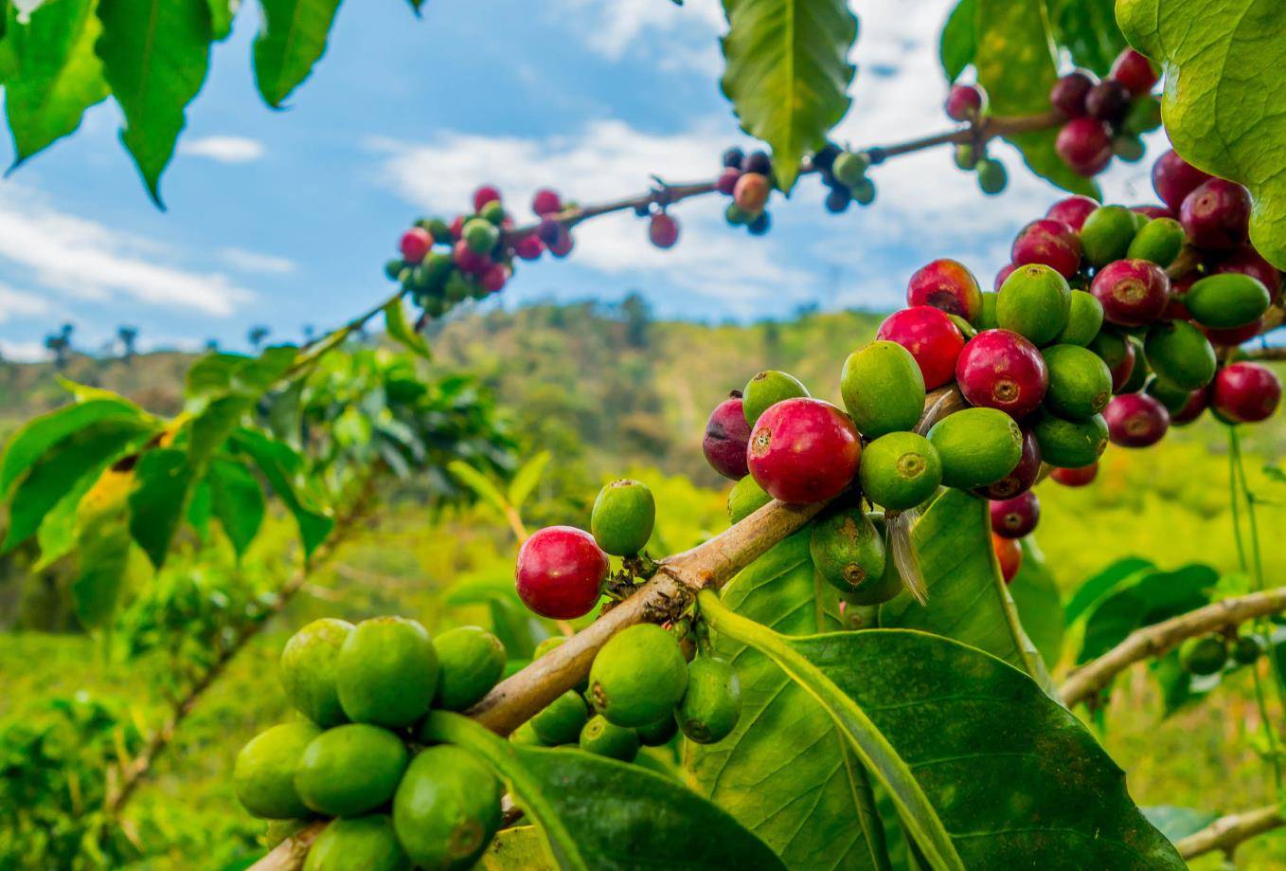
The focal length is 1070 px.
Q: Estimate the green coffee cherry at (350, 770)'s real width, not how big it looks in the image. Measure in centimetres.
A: 1.4 centimeters.
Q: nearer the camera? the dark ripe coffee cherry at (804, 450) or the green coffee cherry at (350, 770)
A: The green coffee cherry.
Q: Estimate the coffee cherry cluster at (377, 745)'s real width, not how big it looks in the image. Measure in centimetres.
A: 3.0 centimeters.
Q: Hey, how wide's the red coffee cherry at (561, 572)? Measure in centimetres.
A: 1.3 centimeters.
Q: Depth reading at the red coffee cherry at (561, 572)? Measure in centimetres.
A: 15.5 centimeters.
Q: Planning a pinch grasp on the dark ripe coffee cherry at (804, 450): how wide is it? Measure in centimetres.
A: 1.5 centimeters.
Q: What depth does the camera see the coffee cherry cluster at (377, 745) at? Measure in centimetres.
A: 12.9 centimeters.
